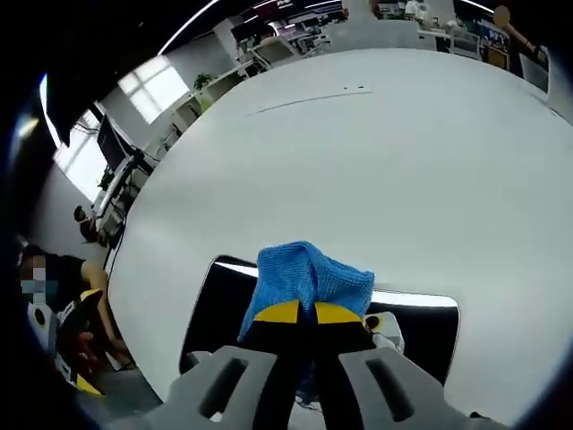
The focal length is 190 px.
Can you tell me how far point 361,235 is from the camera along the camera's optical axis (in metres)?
0.148

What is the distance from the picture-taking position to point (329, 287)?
0.341ft

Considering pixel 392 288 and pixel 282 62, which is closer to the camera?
pixel 392 288

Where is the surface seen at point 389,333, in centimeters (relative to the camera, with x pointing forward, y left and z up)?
(9.5, -6.0, -7.5)

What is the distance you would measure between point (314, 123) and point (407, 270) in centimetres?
24.6

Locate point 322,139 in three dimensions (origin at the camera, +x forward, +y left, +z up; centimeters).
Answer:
(23.7, -3.4, 10.6)

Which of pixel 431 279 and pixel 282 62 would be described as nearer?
pixel 431 279

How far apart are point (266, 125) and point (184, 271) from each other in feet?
0.939

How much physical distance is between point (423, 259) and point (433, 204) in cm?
5.3

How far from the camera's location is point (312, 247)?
0.112 metres

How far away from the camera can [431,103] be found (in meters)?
0.209

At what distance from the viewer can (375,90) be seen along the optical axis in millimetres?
279

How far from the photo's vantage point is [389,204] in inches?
5.99

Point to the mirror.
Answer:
(225, 296)

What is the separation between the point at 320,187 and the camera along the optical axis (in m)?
0.191

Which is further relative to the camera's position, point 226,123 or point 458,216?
point 226,123

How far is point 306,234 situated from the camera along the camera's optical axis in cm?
16.7

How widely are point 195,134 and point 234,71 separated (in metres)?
3.365

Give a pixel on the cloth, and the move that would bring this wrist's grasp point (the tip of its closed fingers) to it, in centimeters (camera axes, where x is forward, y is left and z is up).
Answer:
[309,276], offset (-2.0, 0.4, 2.1)
